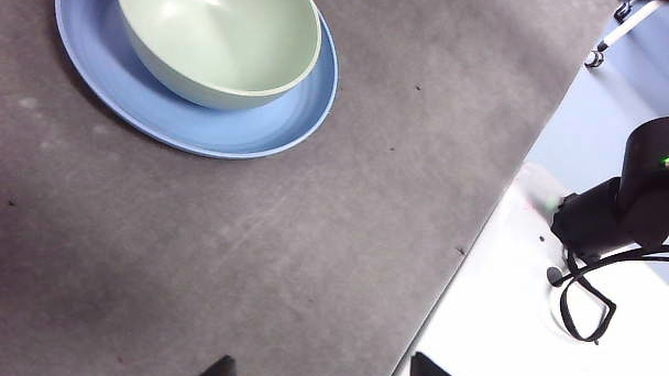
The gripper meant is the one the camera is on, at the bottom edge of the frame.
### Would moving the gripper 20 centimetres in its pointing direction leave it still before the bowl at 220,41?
yes

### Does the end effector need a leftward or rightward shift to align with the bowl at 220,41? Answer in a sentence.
To center on the bowl at 220,41, the arm must translate left.

